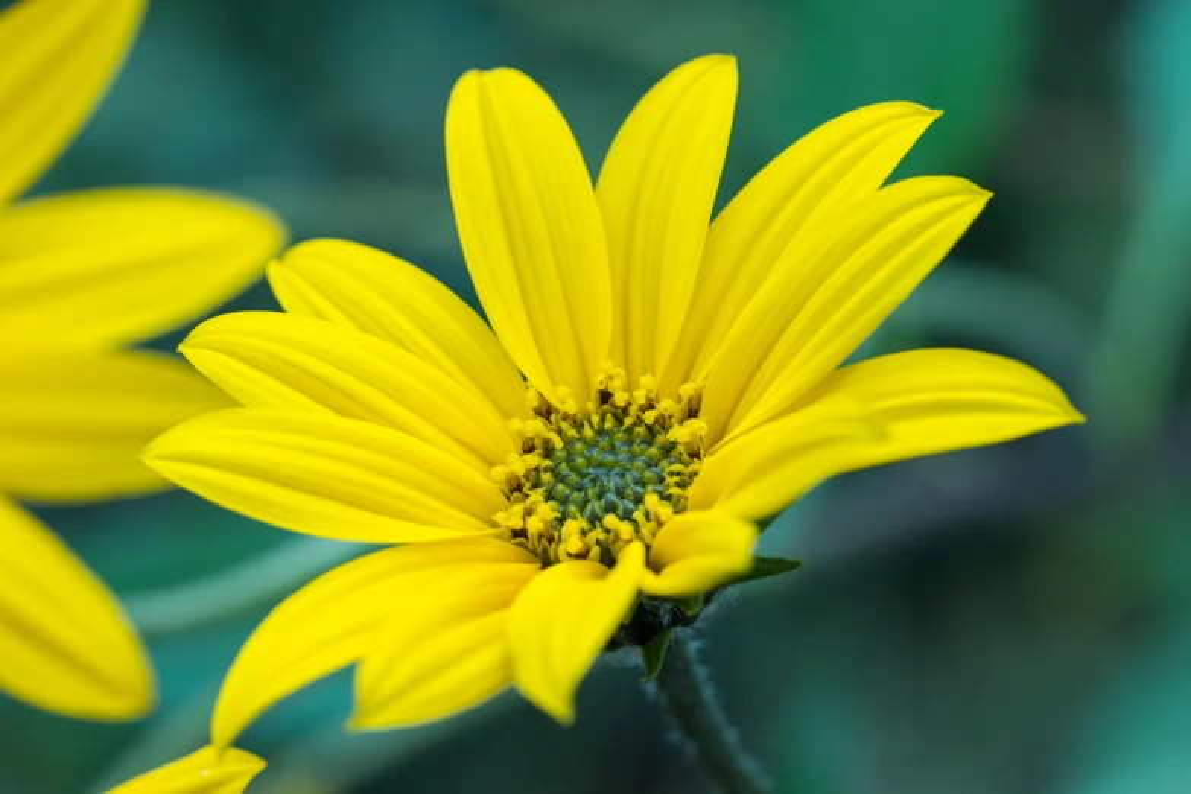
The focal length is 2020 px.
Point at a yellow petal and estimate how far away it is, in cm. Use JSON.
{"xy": [327, 475], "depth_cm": 13.6}
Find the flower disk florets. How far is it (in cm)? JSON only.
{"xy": [600, 469], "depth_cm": 15.2}
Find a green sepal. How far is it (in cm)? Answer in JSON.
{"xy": [768, 568], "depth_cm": 12.9}
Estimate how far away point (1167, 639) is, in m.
0.201
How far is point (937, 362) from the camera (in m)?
0.133
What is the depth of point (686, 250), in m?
0.144
